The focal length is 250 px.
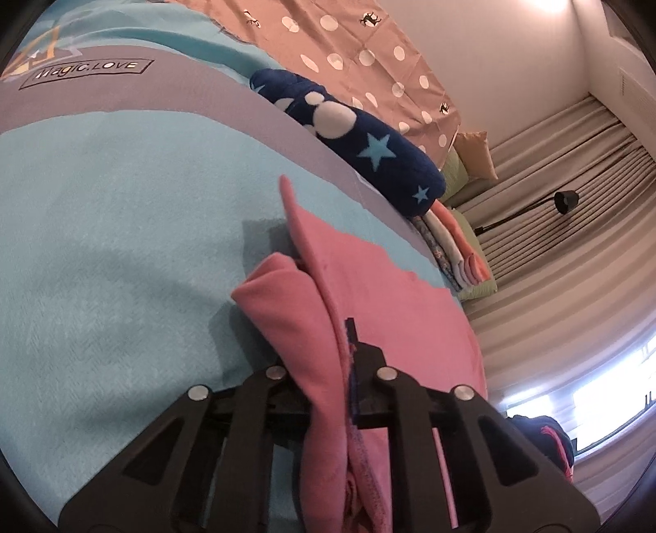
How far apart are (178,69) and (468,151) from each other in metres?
1.505

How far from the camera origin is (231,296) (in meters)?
0.092

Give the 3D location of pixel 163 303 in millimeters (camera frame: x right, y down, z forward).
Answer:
(-58, 15, 74)

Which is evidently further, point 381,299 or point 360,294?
point 381,299

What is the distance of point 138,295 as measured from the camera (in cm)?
6.9

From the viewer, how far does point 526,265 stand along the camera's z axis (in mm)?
1113

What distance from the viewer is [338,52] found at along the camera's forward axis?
0.629 m

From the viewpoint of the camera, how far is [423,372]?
173mm

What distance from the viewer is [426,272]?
0.332m

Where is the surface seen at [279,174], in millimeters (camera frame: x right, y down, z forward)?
(-32, -57, 159)

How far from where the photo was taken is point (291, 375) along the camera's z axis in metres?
0.079

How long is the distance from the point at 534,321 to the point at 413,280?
1.398m

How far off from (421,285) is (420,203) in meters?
0.155

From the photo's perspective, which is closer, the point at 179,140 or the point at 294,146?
the point at 179,140

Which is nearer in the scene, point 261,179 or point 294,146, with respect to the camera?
point 261,179

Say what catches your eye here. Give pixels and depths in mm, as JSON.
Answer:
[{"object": "navy roll", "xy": [369, 144], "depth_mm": 335}, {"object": "turquoise blanket", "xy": [123, 226], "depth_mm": 75}]

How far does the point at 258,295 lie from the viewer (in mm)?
87

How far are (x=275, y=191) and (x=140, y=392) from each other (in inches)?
5.05
